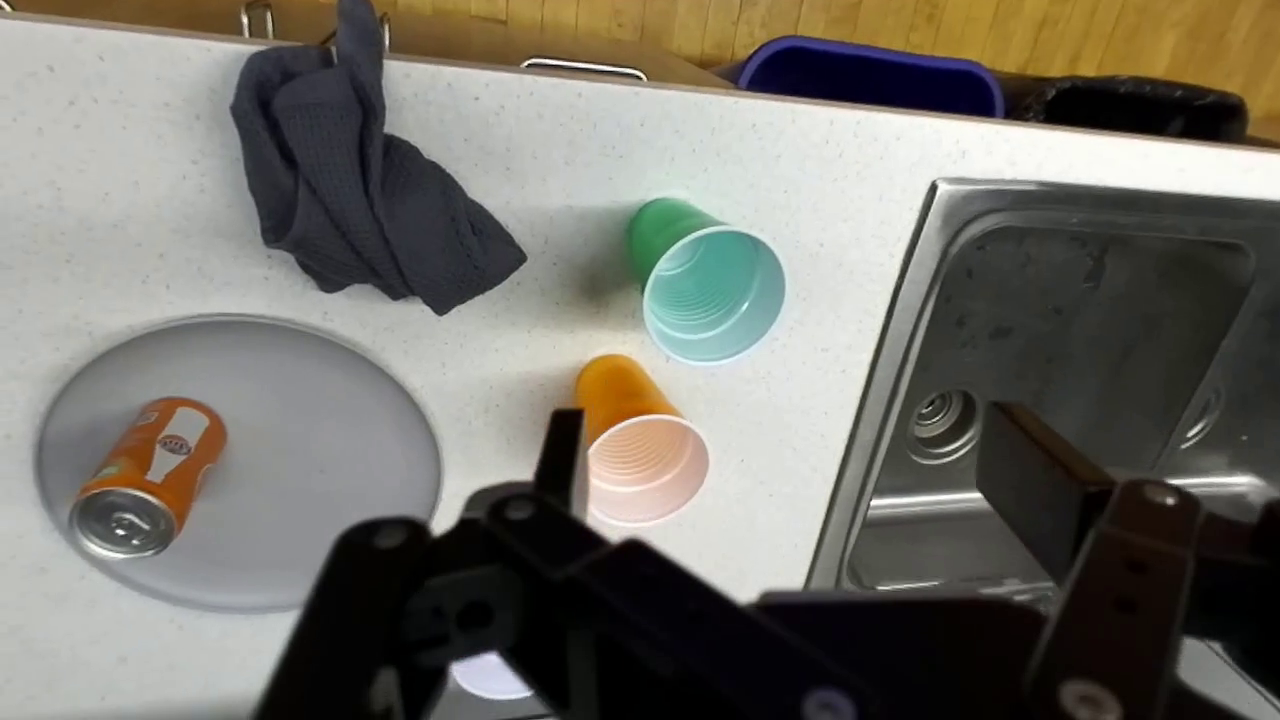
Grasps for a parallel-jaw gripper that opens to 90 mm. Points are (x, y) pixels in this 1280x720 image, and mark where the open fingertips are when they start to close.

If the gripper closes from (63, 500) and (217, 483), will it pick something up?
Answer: Yes

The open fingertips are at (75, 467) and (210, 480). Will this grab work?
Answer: Yes

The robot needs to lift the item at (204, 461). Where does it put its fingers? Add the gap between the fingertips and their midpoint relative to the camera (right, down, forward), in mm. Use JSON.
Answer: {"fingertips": [[70, 469], [207, 512]], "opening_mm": 76, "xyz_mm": [-309, 86, 447]}

